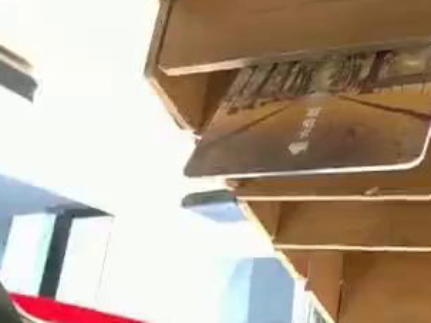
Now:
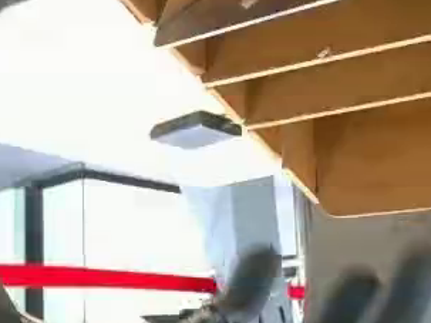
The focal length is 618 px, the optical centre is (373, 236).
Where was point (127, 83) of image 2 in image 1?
[168, 152]
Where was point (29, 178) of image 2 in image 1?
[63, 206]
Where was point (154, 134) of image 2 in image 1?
[186, 203]
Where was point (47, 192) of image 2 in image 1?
[76, 223]
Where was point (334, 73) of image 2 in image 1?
[379, 210]
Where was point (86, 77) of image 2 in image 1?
[128, 141]
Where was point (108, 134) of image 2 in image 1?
[141, 194]
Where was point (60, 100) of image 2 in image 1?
[99, 157]
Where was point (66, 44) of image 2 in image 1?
[114, 110]
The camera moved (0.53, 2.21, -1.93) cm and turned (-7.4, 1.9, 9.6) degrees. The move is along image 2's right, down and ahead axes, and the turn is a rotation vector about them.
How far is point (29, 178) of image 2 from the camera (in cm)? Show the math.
In image 1: (63, 206)
Lens distortion: small
Corrected for the turn = (63, 206) rotated by (7.4, -1.9, -9.6) degrees = (26, 180)
Parallax in x = 26 - 29 = -3 px, too small to triangulate
Depth by eye ≈ 342.7 cm
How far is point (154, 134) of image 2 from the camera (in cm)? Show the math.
In image 1: (186, 203)
Lens distortion: small
Corrected for the turn = (186, 203) rotated by (7.4, -1.9, -9.6) degrees = (151, 156)
Parallax in y = 156 - 134 = 22 px
Pixels from centre = 156 - 236 = -80 px
Depth = (focal length · move down - pixels from centre · move ahead) / parallax = (618 · 2.21 - (-80) · (-1.93)) / 22 = (1365.78 - 154.4) / 22 = 1211.38 / 22 = 55.1 cm
